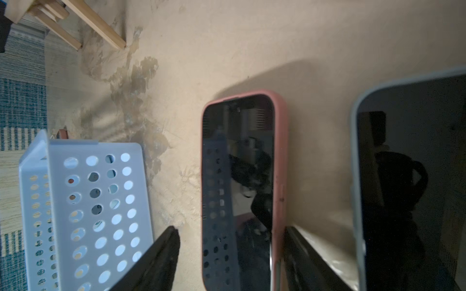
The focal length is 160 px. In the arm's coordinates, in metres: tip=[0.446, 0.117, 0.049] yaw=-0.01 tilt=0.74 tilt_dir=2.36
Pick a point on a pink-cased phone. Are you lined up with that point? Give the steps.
Pink-cased phone: pixel (277, 241)
Spot straight below the gripper: (242, 228)
Offset right in the picture: about 0.022 m
Offset up in the picture: about -0.001 m
Picture right, in the arm's axes = (cos(yaw), sin(yaw)) = (cos(-0.01), sin(-0.01)) = (1.000, -0.010)
Picture up, in the arm's axes = (-sin(yaw), cos(yaw)) = (0.010, 1.000)
Move = offset right * picture right + offset up * picture up = 0.022 * (1.000, -0.010) + (-0.001) * (0.010, 1.000) = (0.022, -0.001) m
Goal = tip + move = (0.446, 0.117) + (0.022, -0.001) = (0.468, 0.116) m
Distance to move = sqrt(0.022^2 + (-0.001)^2) = 0.022 m
Lined up (within 0.02 m)? 0.022 >= 0.02, so no
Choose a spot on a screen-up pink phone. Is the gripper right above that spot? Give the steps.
Screen-up pink phone: pixel (245, 120)
Spot straight below the gripper: (242, 228)
Offset right in the picture: about 0.000 m
Offset up in the picture: about 0.066 m
Picture right, in the arm's axes = (cos(yaw), sin(yaw)) = (cos(-0.01), sin(-0.01)) = (1.000, -0.010)
Picture up, in the arm's axes = (-sin(yaw), cos(yaw)) = (0.010, 1.000)
Move = offset right * picture right + offset up * picture up = 0.000 * (1.000, -0.010) + 0.066 * (0.010, 1.000) = (0.001, 0.066) m
Goal = tip + move = (0.446, 0.117) + (0.001, 0.066) = (0.447, 0.183) m
Distance to move = sqrt(0.001^2 + 0.066^2) = 0.066 m
Lined up (within 0.02 m)? 0.066 >= 0.02, so no
